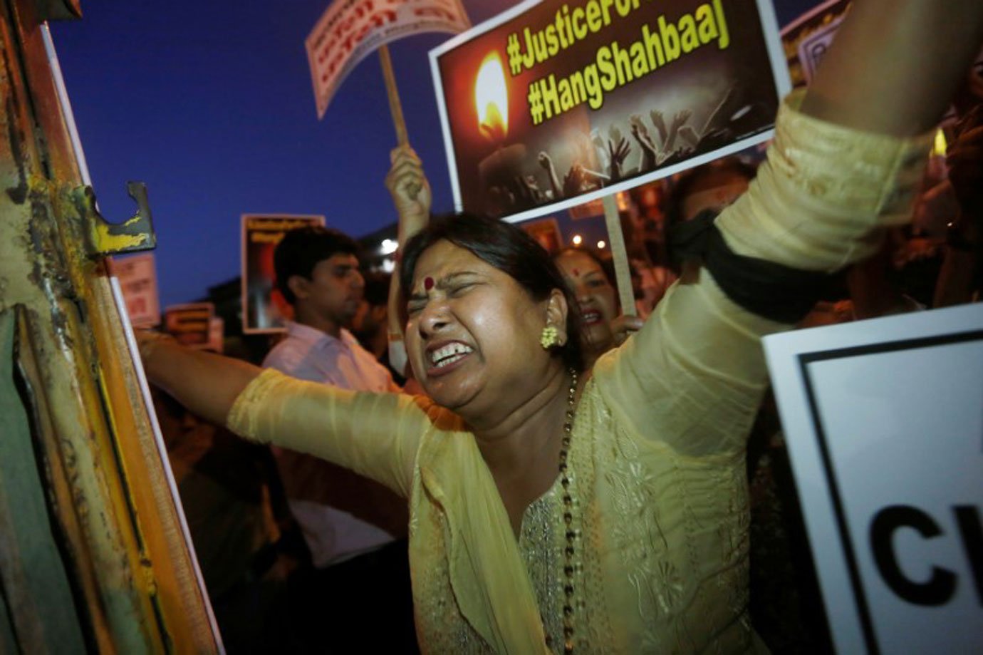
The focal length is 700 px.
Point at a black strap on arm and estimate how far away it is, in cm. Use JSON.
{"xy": [747, 272], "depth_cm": 59.0}
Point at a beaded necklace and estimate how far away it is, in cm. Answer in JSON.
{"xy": [568, 518], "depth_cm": 79.8}
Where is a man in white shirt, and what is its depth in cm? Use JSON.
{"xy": [328, 489], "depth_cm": 153.5}
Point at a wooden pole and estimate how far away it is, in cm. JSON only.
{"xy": [620, 256], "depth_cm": 118.1}
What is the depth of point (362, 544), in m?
1.508
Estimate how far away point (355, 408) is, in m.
1.054
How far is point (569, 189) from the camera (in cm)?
121.7
